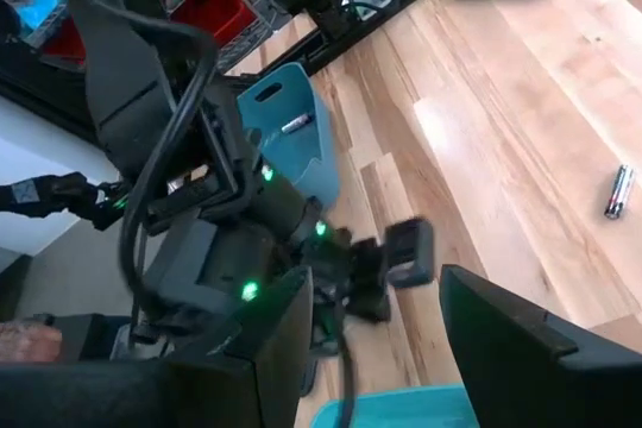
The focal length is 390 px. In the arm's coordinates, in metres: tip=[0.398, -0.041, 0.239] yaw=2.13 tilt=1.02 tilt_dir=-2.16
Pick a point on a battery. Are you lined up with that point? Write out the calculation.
Battery: at (624, 177)
Spot straight below the gripper: (540, 382)
Gap right in the image ≈ 0.098 m
Gap up in the image ≈ 0.144 m
Image right, in the arm's axes = (cos(yaw), sin(yaw)) = (cos(2.13), sin(2.13)) = (-0.531, 0.848)
Image up, in the arm's axes = (-sin(yaw), cos(yaw)) = (-0.848, -0.531)
Move = gap right × image right + gap up × image up = 0.098 × (-0.531, 0.848) + 0.144 × (-0.848, -0.531) = (-0.174, 0.007) m
Goal = tip + move = (0.398, -0.041) + (-0.174, 0.007) = (0.224, -0.034) m
Distance to move = √((-0.174)² + 0.007²) = 0.174 m
Lined up (within 0.02 m)? 0.174 ≥ 0.02, so no
